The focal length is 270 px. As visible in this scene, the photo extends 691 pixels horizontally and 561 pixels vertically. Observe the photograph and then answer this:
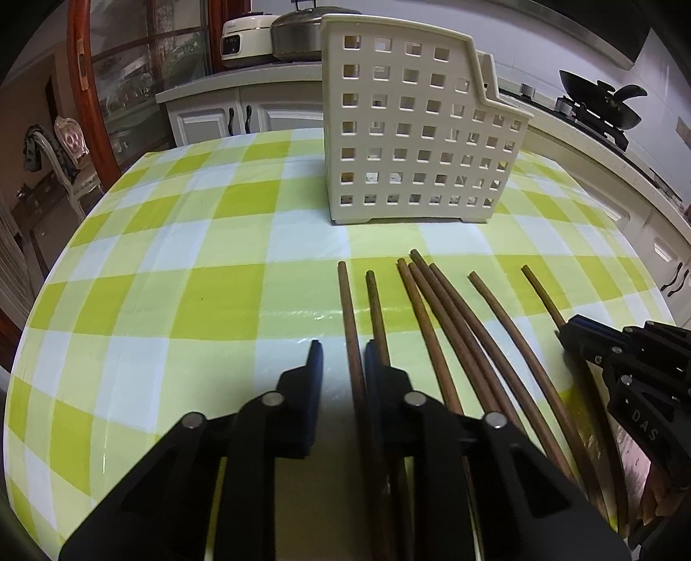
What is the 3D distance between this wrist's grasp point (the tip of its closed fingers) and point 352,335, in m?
0.012

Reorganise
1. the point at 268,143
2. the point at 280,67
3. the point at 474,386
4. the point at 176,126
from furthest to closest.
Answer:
the point at 176,126 > the point at 280,67 > the point at 268,143 > the point at 474,386

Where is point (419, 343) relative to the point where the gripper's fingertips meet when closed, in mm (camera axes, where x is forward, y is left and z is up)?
(7, -40, 3)

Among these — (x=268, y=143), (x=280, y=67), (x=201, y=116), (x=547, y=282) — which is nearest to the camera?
(x=547, y=282)

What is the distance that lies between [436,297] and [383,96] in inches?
4.84

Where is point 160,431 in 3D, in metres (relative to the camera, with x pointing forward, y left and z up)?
(0.098, 0.096, -0.076)

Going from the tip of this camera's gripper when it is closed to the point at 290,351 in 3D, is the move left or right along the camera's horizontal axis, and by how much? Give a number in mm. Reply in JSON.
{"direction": "left", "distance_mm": 28}

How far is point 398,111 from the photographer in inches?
5.17

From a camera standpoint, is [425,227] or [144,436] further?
[425,227]

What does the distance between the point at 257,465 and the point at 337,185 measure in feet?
0.533

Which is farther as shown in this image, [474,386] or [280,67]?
[280,67]

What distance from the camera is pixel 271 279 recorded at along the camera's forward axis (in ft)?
0.538

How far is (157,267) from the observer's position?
169mm

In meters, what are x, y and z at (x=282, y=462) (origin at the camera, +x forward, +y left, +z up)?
(0.097, 0.028, -0.080)

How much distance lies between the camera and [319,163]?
0.269 m

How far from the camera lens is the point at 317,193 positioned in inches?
8.99

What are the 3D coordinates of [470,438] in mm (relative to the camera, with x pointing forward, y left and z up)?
(65, -39, -47)

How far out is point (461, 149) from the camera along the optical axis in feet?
0.499

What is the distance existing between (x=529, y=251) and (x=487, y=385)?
0.461 ft

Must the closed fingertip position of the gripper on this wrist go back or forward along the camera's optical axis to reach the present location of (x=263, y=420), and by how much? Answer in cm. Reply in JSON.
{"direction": "back", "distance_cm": 6.3}

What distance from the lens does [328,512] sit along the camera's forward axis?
83 millimetres

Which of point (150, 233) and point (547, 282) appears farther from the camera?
point (150, 233)

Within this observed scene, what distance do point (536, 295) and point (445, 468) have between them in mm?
166

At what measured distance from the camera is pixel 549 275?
0.174 metres

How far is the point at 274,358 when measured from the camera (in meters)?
0.130

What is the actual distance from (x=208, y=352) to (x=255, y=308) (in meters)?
0.038

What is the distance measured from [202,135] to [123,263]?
760 millimetres
